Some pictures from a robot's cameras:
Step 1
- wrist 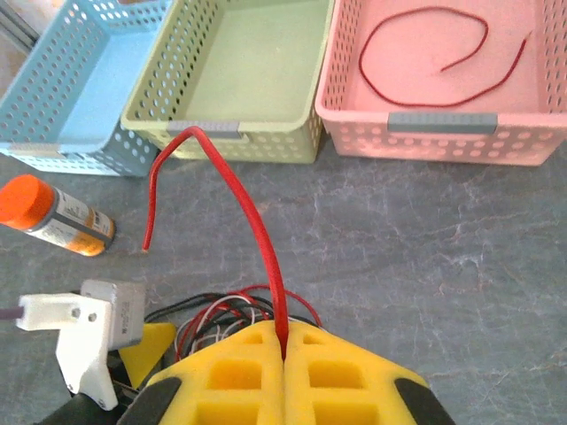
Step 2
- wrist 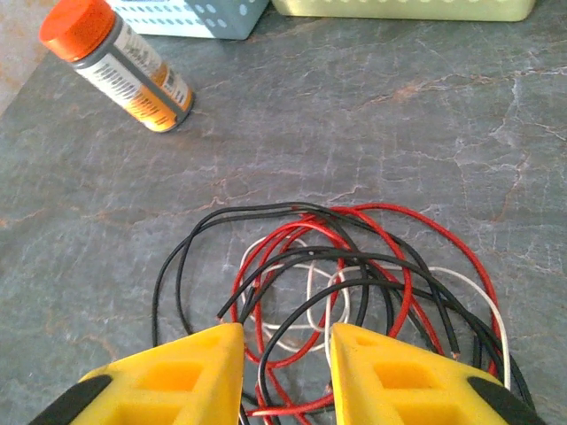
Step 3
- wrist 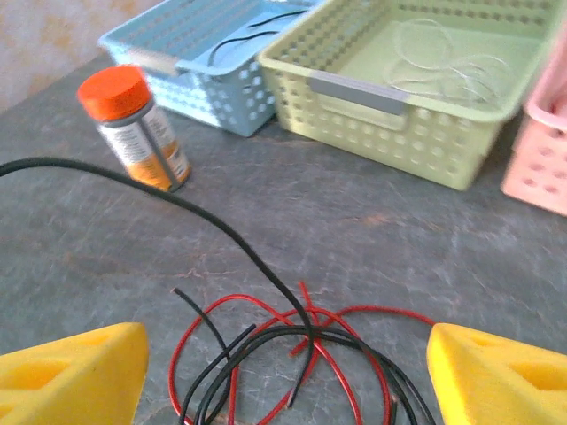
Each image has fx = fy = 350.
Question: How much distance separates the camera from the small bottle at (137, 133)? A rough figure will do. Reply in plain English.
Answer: Measured from the camera, the small bottle at (137, 133) is 28 cm away.

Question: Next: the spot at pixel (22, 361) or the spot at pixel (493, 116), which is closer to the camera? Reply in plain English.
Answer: For the spot at pixel (22, 361) versus the spot at pixel (493, 116), closer to the camera is the spot at pixel (22, 361).

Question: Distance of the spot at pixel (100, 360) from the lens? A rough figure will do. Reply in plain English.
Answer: The camera is separated from the spot at pixel (100, 360) by 7 cm.

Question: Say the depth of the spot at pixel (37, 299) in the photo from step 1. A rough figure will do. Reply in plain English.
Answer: Seen from the camera, the spot at pixel (37, 299) in the photo from step 1 lies at a depth of 21 cm.

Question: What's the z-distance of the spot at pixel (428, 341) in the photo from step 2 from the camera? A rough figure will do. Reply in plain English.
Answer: From the lens, the spot at pixel (428, 341) in the photo from step 2 is about 16 cm away.

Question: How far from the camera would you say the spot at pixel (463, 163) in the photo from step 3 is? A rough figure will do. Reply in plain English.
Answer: The camera is separated from the spot at pixel (463, 163) in the photo from step 3 by 26 cm.

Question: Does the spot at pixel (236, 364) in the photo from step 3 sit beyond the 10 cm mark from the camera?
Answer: Yes.

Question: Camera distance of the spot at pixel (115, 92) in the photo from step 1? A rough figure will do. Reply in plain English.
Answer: The spot at pixel (115, 92) in the photo from step 1 has a depth from the camera of 52 cm.

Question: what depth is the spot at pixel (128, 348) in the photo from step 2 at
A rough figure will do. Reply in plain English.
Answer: Relative to the camera, the spot at pixel (128, 348) in the photo from step 2 sits at a depth of 24 cm.

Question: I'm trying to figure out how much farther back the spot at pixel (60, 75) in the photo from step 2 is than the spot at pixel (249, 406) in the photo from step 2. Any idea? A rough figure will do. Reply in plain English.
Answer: From the camera, the spot at pixel (60, 75) in the photo from step 2 is more distant than the spot at pixel (249, 406) in the photo from step 2 by 27 cm.

